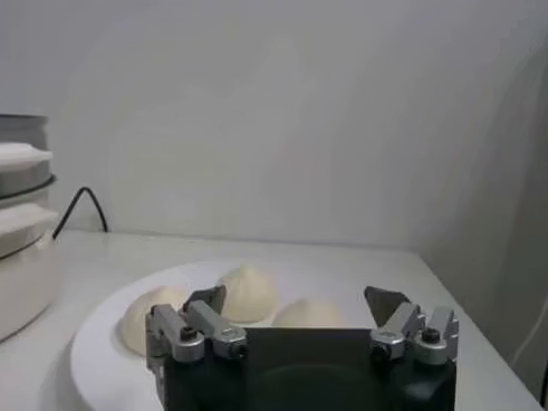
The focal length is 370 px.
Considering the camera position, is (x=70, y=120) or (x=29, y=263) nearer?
(x=29, y=263)

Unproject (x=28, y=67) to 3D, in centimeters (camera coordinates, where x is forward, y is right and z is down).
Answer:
(66.2, -43.7, -24.5)

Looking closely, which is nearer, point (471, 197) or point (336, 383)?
point (336, 383)

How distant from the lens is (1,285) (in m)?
0.348

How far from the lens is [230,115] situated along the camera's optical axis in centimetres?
63.0

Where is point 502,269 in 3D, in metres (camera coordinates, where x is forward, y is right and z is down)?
(0.648, 0.409, 0.115)

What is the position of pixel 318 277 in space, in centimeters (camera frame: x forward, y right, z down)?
(54.6, 6.6, 10.7)

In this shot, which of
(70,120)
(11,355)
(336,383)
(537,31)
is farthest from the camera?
(70,120)

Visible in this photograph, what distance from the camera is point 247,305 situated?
1.311 ft

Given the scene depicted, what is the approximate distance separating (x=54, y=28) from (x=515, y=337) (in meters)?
0.999

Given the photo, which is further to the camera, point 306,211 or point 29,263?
point 306,211

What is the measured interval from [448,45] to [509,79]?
111mm

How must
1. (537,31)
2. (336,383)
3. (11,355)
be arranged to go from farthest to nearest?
(537,31) > (11,355) > (336,383)

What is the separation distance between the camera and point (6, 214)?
0.334 metres

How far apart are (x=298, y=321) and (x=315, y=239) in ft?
1.113

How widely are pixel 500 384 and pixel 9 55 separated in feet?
2.861

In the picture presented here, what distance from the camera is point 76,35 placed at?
635mm

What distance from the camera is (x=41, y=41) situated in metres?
0.648

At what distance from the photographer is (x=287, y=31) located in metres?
0.590

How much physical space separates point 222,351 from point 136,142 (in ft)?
1.923

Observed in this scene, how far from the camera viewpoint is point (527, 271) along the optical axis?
64.1 cm

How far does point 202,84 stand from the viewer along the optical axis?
618mm

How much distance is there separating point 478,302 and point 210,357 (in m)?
0.671
